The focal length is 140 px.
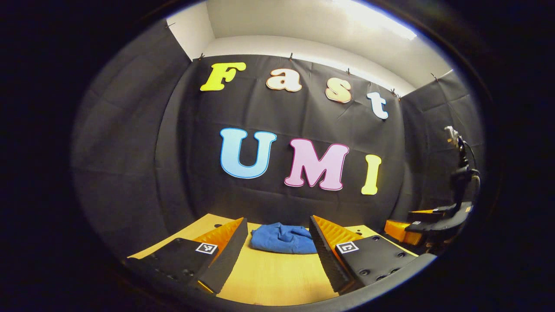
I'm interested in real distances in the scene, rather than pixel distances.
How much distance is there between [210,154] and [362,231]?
113.2 cm

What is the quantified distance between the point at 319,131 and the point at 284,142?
0.22 meters

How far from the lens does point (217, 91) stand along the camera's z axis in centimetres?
69.4

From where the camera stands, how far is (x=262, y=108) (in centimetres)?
74.4

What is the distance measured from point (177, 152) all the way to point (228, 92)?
1.747 feet

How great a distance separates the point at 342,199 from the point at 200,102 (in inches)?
44.76

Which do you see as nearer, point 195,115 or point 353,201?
point 195,115

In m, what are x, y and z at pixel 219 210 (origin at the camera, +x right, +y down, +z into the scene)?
(-0.389, 0.324, 0.807)

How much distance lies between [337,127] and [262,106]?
47.1cm

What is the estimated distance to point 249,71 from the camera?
0.71 meters

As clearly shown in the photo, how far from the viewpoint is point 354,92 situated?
0.79 meters

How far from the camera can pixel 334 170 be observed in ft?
2.50

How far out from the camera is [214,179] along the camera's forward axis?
0.77 metres

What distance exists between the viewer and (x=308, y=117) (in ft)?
2.51

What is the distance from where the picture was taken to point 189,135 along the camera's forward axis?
2.332 feet

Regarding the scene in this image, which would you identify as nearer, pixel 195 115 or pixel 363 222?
pixel 195 115

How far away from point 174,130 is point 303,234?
103.2cm

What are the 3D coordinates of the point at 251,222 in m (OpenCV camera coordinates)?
(-0.176, 0.406, 0.810)

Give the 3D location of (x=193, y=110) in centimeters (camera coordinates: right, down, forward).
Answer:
(-53.6, -39.8, 68.7)

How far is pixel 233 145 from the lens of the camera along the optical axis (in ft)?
2.43
